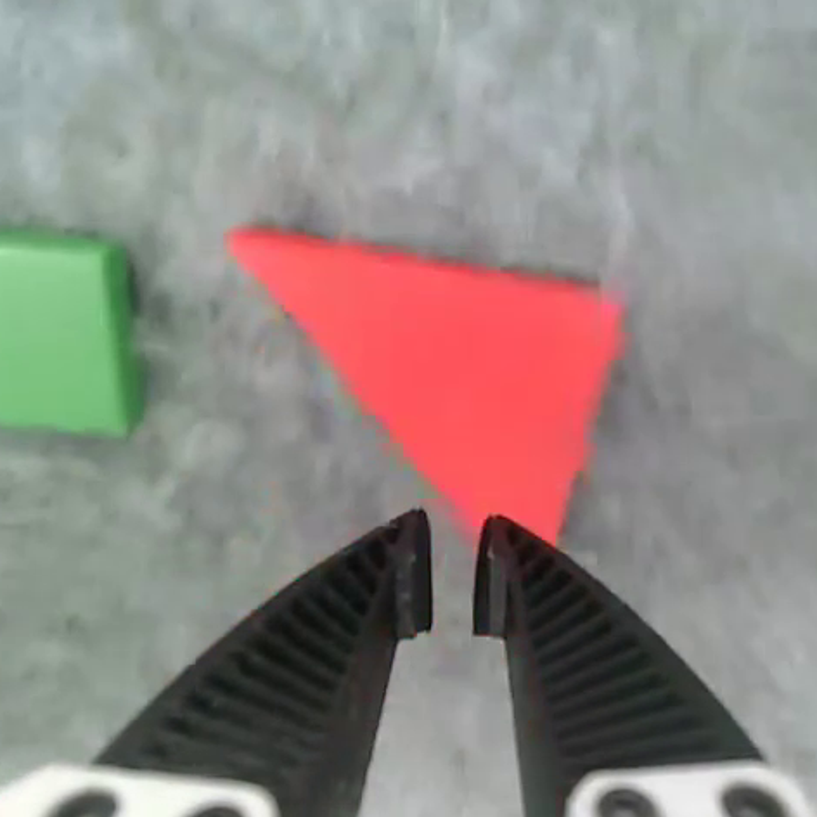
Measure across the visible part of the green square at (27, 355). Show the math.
Physical size ≈ 3.6 cm
Endpoints: (23, 426), (36, 231)
Size in the image = √((36 − 23)² + (426 − 231)²) = 195 px
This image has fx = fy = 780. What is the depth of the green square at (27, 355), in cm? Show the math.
Depth = focal length × physical size ÷ size in the image = 780 × 3.6 ÷ 195 = 14.4 cm
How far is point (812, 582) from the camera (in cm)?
17.9
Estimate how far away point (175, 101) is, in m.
0.130
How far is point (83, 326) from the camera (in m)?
0.138
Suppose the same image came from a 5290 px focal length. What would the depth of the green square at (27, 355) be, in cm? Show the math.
Depth = focal length × physical size ÷ size in the image = 5290 × 3.6 ÷ 195 = 97.7 cm
